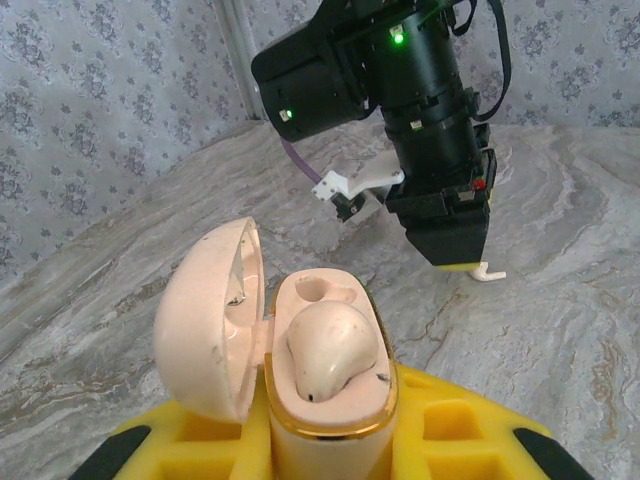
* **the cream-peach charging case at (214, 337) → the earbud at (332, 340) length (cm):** 1.8
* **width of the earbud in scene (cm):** 1.4
